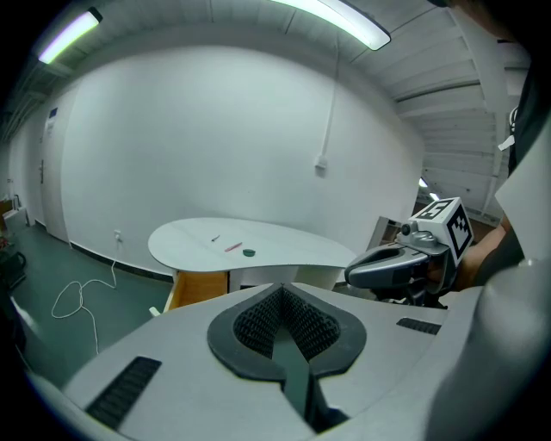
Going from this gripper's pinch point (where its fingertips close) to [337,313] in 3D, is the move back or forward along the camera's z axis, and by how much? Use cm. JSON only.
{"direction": "back", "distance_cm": 5.5}

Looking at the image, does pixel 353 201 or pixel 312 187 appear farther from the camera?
pixel 353 201

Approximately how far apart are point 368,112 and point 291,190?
3.940ft

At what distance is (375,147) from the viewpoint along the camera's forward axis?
3.579ft

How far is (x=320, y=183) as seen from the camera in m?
1.061

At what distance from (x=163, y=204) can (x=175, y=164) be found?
320mm

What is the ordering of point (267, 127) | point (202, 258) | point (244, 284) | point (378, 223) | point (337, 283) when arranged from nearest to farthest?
point (202, 258)
point (267, 127)
point (244, 284)
point (378, 223)
point (337, 283)

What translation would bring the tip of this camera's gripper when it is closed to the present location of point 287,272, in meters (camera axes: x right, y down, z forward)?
(0.086, 0.477, 1.141)

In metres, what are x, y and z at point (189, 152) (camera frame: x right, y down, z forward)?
(-0.637, -0.482, 0.769)

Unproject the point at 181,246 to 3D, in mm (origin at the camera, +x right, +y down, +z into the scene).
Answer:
(-408, 113, 467)

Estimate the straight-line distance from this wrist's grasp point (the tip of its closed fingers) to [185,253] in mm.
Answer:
500

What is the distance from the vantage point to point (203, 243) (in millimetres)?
542

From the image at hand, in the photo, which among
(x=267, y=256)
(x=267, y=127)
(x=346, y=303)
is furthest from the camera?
(x=267, y=127)

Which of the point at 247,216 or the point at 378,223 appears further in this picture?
the point at 378,223

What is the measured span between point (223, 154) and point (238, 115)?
0.310 meters

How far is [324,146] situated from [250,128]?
0.608 metres

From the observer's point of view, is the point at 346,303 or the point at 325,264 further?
the point at 325,264

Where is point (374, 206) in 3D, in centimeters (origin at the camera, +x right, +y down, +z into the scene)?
(109.1, -15.6, 129.3)

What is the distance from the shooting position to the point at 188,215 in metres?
0.887

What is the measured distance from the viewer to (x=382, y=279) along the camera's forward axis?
0.385 ft

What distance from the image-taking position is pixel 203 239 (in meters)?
0.571

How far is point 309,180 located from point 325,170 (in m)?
0.181

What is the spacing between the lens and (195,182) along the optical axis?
83.8 centimetres

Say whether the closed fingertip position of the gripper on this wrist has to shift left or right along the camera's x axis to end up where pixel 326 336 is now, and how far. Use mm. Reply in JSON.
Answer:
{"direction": "right", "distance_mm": 18}

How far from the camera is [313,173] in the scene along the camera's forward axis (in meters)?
1.022

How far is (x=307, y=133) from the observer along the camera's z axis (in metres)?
0.915

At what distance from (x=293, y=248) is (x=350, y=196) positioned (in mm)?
869
